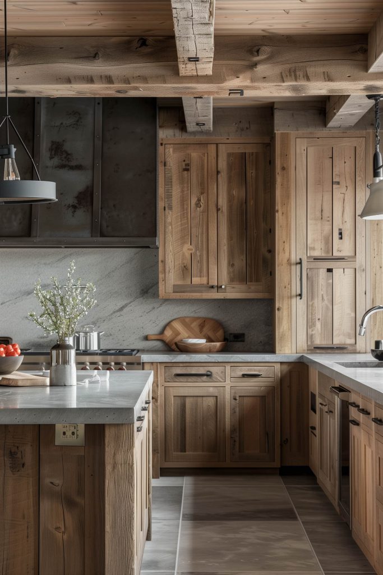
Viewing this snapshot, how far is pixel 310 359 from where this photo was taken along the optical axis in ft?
14.0

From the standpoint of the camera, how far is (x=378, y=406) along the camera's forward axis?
277 centimetres

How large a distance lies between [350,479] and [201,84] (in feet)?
7.81

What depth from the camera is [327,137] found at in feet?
15.3

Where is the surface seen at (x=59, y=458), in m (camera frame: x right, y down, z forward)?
(-0.51, 0.66, 2.29)

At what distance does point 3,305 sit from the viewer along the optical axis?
17.0 feet

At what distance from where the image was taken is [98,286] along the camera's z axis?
5.16 meters

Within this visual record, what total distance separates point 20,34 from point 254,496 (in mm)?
3284

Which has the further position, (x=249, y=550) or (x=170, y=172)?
(x=170, y=172)

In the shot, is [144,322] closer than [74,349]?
No

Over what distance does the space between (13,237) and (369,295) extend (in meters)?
2.87

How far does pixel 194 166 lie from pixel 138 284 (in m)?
1.12

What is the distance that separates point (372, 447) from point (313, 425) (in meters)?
1.48

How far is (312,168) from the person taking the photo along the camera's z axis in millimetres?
4684

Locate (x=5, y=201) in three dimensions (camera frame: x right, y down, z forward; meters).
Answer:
(-0.88, -0.41, 2.80)

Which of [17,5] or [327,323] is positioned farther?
[327,323]

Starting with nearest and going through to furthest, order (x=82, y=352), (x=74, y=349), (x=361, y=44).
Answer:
(x=74, y=349) → (x=361, y=44) → (x=82, y=352)

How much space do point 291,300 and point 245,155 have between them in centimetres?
125

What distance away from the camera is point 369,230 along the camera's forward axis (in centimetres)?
467

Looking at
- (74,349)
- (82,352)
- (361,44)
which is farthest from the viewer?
(82,352)

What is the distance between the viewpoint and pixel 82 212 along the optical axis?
4719mm

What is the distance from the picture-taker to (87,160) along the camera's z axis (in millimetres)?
4758

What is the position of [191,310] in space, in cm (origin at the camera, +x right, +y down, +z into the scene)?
(0, 20, 517)
